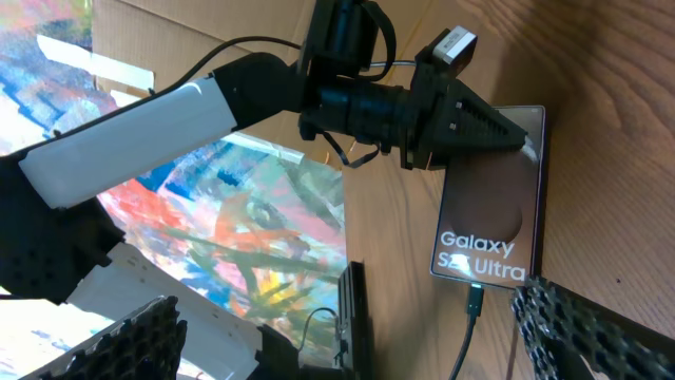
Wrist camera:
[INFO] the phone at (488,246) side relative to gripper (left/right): Right
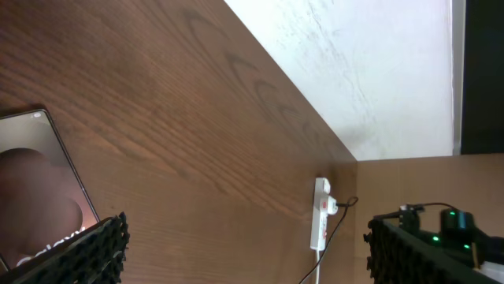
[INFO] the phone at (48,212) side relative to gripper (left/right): Left
